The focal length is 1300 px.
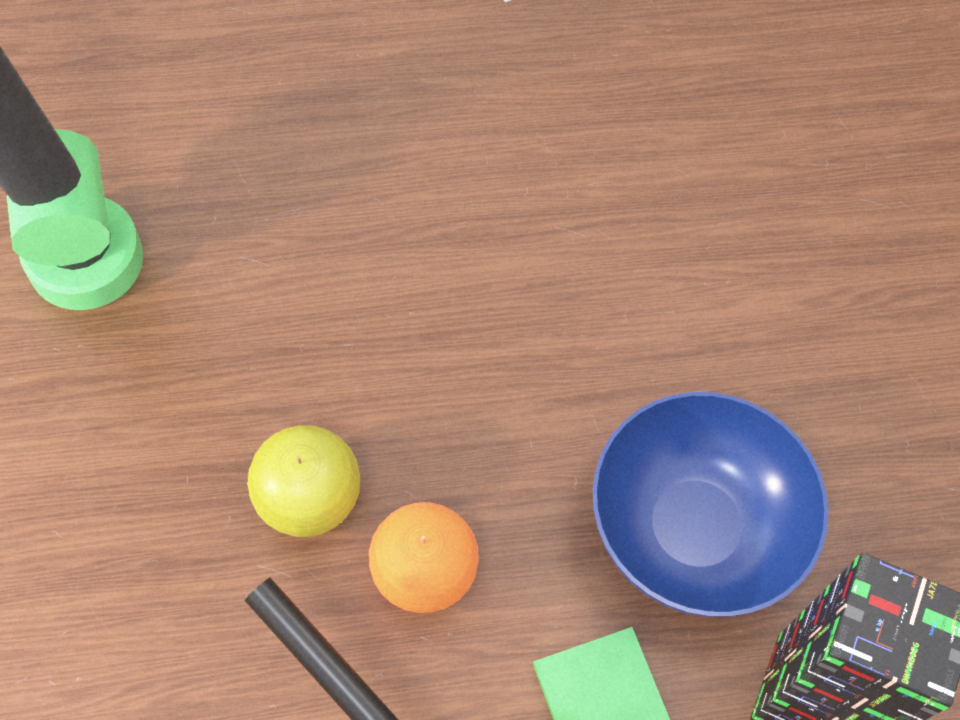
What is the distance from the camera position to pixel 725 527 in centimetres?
97.9

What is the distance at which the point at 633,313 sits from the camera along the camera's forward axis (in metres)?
1.06

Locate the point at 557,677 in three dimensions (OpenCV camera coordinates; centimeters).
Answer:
(5.5, 22.6, 92.2)

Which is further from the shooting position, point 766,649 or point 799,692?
point 766,649

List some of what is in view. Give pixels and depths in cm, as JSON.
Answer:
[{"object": "bowl", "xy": [710, 504], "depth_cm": 98.7}]

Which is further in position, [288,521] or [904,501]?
[904,501]

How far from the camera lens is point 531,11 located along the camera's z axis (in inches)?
46.92

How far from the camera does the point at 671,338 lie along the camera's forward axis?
1.05 m

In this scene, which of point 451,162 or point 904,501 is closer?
point 904,501

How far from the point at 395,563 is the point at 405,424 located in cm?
14.7

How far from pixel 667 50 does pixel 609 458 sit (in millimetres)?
422

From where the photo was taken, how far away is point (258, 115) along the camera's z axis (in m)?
1.13

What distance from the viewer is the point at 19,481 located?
981mm

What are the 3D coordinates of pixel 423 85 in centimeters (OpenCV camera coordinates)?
(-5.0, -24.4, 115.2)

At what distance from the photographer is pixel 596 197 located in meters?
1.11

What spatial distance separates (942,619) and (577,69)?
61.3 centimetres

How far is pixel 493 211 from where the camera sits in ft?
3.60

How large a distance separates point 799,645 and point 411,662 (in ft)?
0.90
